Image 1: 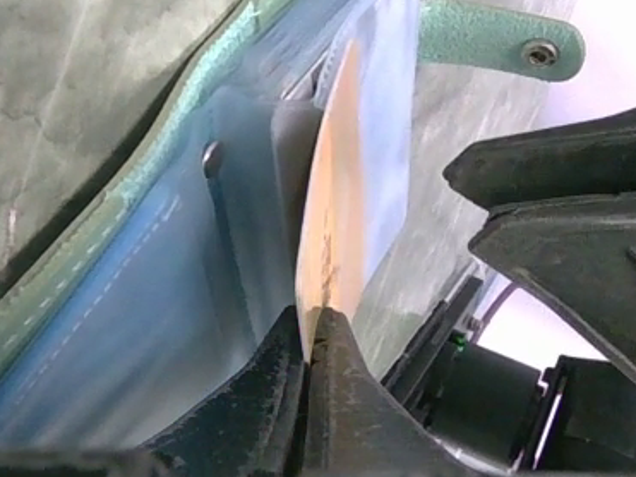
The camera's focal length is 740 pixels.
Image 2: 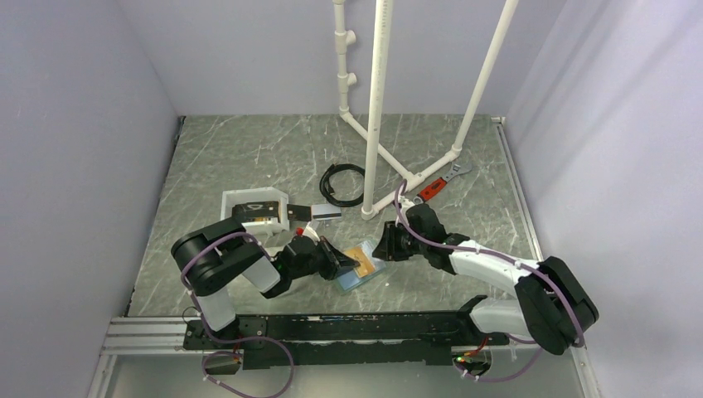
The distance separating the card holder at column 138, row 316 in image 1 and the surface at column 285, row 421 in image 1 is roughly 3.1 cm.
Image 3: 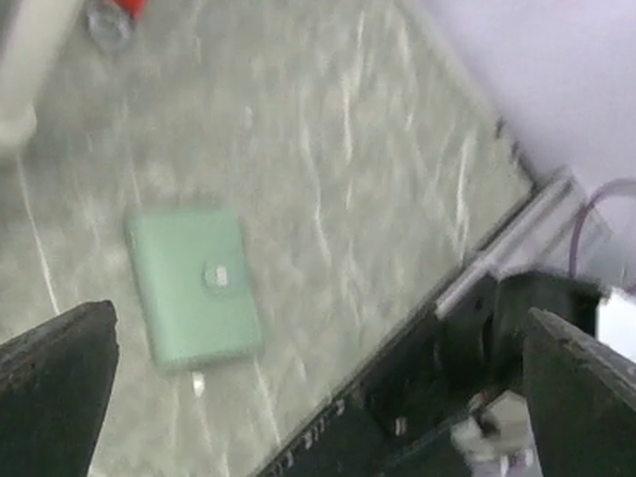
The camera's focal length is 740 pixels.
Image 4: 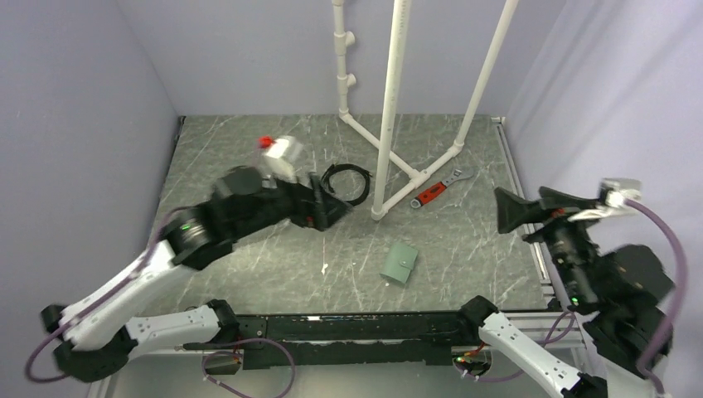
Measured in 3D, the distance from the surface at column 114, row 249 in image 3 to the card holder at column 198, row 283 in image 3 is 6.3 cm.
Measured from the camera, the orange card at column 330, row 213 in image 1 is 13.9 cm away.
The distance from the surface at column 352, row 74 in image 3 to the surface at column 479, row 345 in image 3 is 27.5 cm.
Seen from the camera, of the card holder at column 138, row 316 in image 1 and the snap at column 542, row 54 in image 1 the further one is the snap.
